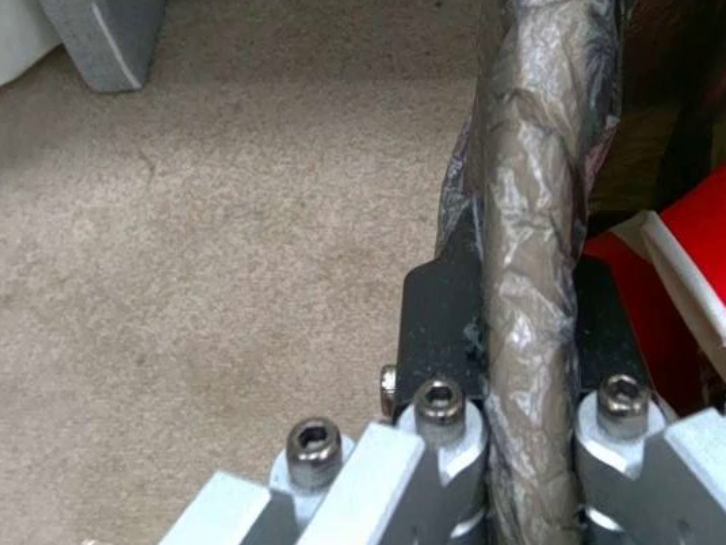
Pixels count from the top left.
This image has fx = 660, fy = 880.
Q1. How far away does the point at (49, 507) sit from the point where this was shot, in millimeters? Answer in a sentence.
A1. The depth of the point at (49, 507) is 511 mm.

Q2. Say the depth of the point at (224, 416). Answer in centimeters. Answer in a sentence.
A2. The camera sees the point at (224, 416) at a depth of 51.7 cm.

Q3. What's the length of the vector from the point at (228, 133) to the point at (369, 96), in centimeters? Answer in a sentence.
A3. The direct distance between the point at (228, 133) and the point at (369, 96) works out to 13.5 cm.

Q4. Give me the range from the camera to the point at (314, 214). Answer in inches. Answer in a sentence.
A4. The point at (314, 214) has a depth from the camera of 22.8 in.

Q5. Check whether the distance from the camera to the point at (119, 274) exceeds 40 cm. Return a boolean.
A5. True

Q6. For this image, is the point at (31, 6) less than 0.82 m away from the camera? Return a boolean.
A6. True

